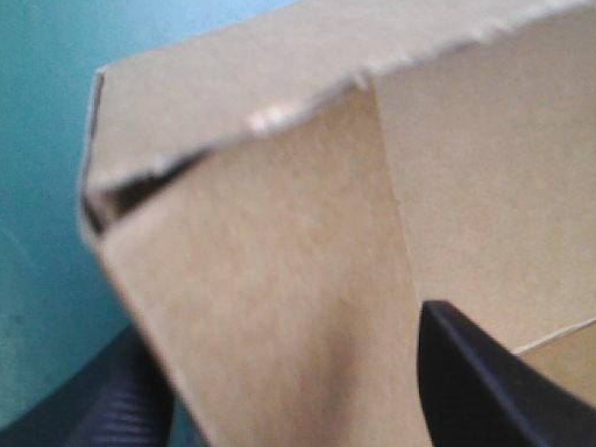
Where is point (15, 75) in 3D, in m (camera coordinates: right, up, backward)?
(-0.121, 0.064, -0.244)

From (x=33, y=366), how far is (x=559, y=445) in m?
0.230

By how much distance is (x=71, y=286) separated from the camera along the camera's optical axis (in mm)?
249

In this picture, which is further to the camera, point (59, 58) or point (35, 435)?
point (59, 58)

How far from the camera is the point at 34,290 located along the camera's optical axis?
0.247 m

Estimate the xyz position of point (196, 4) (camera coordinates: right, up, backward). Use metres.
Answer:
(-0.046, 0.098, -0.254)

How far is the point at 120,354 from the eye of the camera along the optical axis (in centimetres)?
9.8

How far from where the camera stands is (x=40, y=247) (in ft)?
0.810

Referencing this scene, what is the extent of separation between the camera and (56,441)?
74 millimetres

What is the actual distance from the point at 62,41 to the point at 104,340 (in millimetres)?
131

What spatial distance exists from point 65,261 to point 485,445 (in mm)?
206

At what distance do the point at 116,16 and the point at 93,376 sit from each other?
7.92 inches

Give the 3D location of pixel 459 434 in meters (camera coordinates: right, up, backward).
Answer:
(0.027, -0.035, -0.099)

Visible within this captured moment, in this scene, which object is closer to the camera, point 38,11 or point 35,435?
point 35,435

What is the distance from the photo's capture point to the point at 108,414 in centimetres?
8.4

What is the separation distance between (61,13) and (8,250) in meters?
0.105

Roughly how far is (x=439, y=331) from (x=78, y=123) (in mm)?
198

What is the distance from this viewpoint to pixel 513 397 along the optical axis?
0.269 ft

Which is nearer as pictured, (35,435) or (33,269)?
(35,435)

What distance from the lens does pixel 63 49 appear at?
24.6cm

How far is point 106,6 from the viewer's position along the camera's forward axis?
0.815 feet
